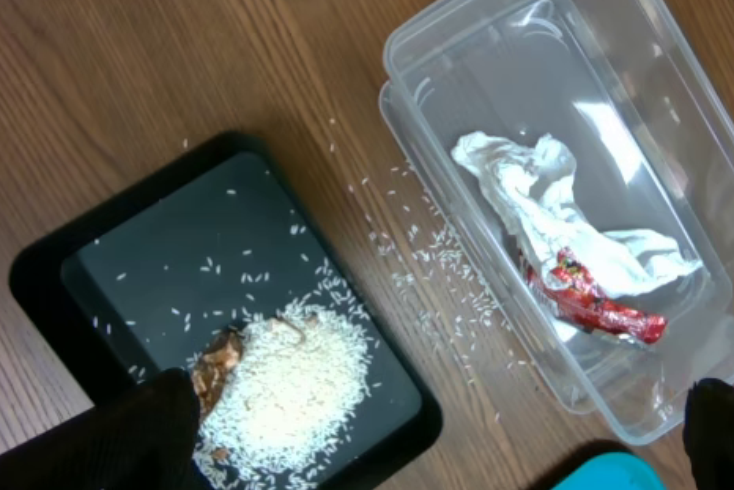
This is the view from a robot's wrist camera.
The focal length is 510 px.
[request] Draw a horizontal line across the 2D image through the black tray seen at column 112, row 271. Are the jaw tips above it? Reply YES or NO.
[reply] NO.
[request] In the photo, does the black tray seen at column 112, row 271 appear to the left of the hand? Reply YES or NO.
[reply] YES
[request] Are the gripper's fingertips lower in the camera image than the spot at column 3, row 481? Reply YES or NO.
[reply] NO.
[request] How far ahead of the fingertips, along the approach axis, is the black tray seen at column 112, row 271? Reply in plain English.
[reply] The forward distance from the fingertips along the approach axis to the black tray seen at column 112, row 271 is 243 millimeters.
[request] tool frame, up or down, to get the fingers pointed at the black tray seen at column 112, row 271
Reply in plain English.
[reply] For pointing at the black tray seen at column 112, row 271, the required vertical shift in the tool frame is down.
